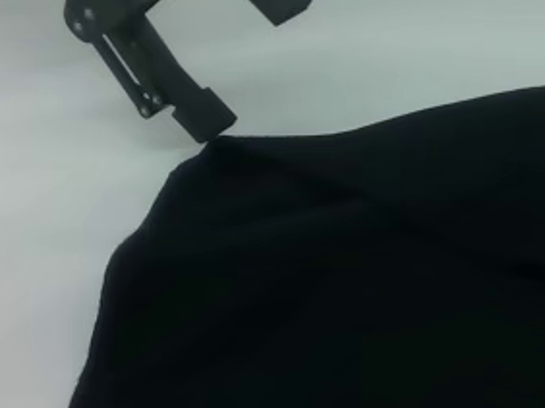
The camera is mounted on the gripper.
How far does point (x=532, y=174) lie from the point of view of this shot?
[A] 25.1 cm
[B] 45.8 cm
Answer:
B
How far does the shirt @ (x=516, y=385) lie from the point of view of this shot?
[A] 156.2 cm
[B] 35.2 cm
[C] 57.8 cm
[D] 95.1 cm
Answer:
B
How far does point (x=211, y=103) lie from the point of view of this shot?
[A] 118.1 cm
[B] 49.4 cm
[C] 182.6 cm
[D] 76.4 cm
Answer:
B
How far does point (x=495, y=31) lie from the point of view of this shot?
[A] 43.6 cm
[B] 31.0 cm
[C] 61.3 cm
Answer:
C
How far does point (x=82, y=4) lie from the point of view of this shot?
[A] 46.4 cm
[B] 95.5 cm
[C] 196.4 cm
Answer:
A
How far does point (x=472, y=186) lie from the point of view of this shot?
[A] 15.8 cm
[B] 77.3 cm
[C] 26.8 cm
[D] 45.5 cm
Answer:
D
